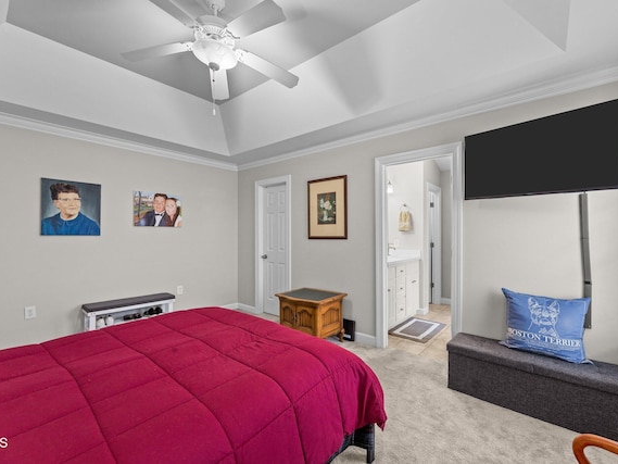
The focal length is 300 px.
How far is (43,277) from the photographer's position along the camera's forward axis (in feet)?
10.8

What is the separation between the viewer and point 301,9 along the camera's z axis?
2201 mm

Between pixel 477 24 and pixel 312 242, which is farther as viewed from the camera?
pixel 312 242

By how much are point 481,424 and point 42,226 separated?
443 centimetres

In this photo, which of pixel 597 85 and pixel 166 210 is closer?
pixel 597 85

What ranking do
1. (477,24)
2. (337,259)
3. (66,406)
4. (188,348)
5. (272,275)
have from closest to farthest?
(66,406) → (188,348) → (477,24) → (337,259) → (272,275)

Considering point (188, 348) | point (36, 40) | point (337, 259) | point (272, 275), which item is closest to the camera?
point (188, 348)

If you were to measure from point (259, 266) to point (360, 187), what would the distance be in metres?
2.16

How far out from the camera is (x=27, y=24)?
2453mm

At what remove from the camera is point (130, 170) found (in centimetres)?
393

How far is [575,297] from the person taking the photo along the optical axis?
221cm

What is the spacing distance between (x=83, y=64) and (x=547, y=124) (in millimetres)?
4037

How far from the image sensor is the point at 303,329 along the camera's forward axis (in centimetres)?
341

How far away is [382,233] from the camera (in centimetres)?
336

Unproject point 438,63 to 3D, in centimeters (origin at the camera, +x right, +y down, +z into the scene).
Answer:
(103, -134, 232)

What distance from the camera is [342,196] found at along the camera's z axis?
3.71m

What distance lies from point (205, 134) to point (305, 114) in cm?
156

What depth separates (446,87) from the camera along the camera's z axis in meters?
2.39

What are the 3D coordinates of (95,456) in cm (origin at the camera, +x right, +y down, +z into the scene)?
(-63, 66, 90)

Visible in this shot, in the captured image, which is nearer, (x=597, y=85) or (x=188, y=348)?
(x=188, y=348)

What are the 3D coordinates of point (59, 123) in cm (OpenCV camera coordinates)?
(-264, -115, 325)

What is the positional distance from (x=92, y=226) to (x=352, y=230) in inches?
122

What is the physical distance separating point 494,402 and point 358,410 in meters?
1.33
